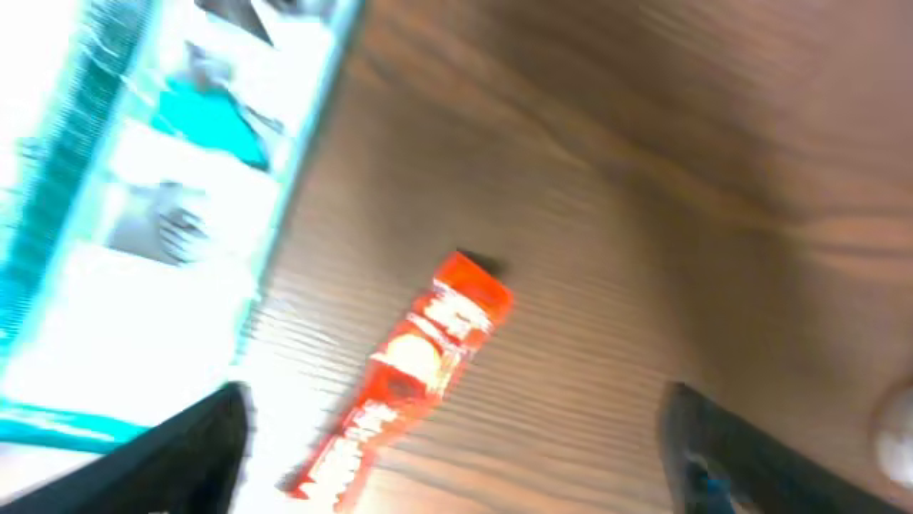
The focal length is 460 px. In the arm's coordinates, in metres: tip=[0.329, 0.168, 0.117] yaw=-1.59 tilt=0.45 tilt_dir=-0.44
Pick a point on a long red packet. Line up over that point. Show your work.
Long red packet: at (458, 311)
Where the gripper would land: (401, 323)
Offset right in the picture: about 0.028 m
Offset up in the picture: about 0.005 m
Picture right, in the arm's axes = (cos(yaw), sin(yaw)) = (cos(-1.59), sin(-1.59)) = (-0.019, -1.000)
Picture up, in the arm's axes = (-sin(yaw), cos(yaw)) = (1.000, -0.019)
Move = offset right * picture right + offset up * picture up = 0.028 * (-0.019, -1.000) + 0.005 * (1.000, -0.019) = (0.004, -0.028) m
Goal = tip + move = (0.329, 0.168) + (0.004, -0.028) = (0.333, 0.140) m
Length of the move = sqrt(0.004^2 + (-0.028)^2) = 0.028 m
Already lined up (within 0.02 m)? 0.028 >= 0.02, so no
